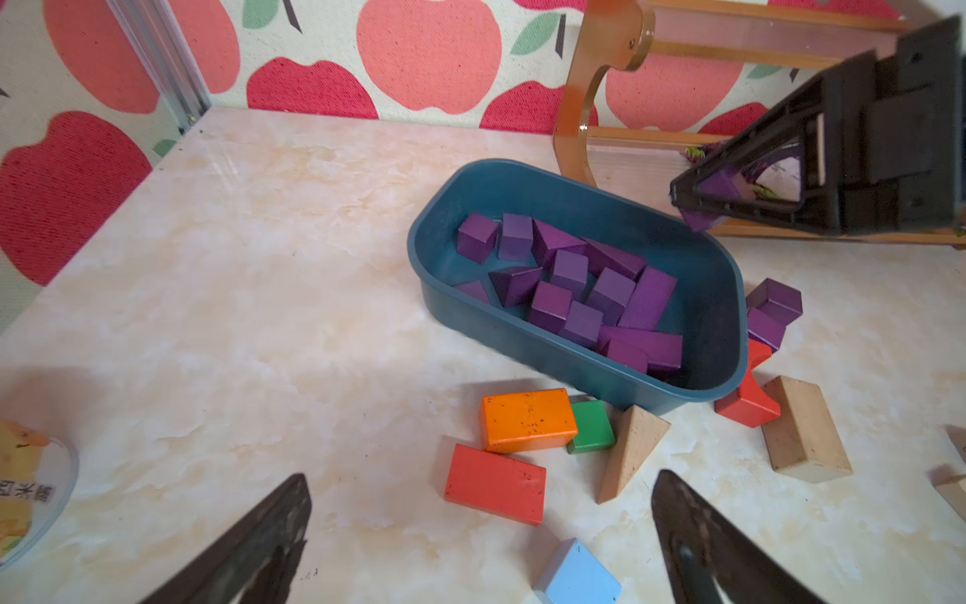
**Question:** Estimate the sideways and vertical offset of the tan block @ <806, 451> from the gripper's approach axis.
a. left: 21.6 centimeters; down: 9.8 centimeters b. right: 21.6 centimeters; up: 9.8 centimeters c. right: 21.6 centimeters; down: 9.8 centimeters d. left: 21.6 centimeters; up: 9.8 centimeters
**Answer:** c

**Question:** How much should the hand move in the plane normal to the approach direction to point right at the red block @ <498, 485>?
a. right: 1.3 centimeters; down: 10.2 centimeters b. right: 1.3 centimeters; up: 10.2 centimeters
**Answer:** a

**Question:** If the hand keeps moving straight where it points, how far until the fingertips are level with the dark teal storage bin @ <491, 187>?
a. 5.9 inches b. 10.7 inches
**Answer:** b

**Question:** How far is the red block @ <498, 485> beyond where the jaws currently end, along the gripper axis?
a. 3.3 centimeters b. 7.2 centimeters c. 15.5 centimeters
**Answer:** b

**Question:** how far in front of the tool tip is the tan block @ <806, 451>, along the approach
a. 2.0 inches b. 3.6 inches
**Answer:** b

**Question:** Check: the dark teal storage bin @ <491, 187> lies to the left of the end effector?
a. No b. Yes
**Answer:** a

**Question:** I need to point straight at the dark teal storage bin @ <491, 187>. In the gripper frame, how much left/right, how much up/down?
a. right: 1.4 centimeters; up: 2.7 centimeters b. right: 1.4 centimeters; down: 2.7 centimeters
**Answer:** a

